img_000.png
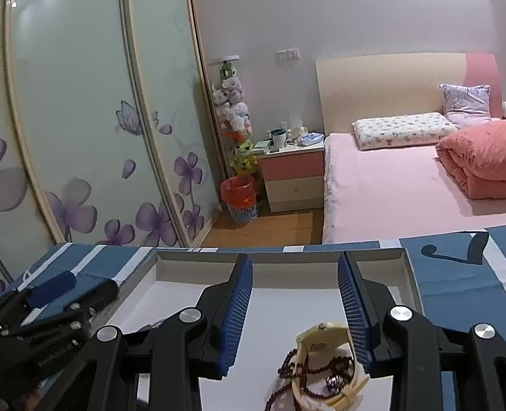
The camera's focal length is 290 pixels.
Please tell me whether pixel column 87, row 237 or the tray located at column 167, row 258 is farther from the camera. pixel column 87, row 237
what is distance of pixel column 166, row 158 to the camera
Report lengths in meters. 1.658 m
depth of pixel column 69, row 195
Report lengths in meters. 0.996 m
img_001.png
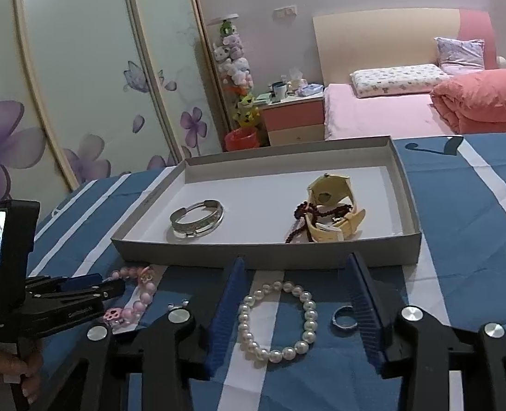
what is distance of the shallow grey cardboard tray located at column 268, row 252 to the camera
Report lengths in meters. 0.240 m
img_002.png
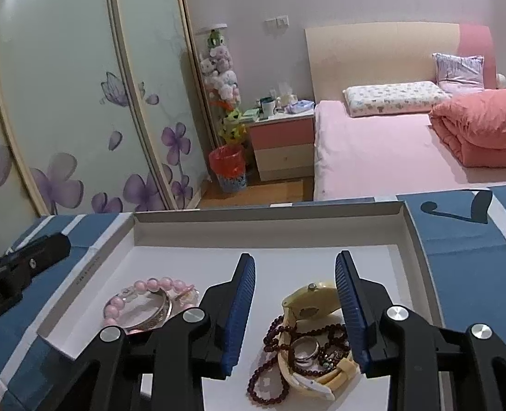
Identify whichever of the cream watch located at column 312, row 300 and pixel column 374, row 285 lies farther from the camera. the cream watch located at column 312, row 300
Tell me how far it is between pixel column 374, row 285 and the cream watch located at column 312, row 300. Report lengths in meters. 0.102 m
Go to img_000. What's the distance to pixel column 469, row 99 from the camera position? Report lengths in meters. 1.483 m
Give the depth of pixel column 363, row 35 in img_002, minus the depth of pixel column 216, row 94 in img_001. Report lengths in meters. -0.656 m
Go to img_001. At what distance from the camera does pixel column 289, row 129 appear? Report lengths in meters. 2.000 m
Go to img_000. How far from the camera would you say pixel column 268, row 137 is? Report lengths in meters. 2.159 m
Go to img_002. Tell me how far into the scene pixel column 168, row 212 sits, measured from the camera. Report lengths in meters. 0.342 m
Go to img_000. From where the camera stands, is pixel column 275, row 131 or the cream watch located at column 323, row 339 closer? the cream watch located at column 323, row 339
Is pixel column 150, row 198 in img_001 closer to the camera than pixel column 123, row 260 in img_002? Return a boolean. false
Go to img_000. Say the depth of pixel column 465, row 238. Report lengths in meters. 0.297 m
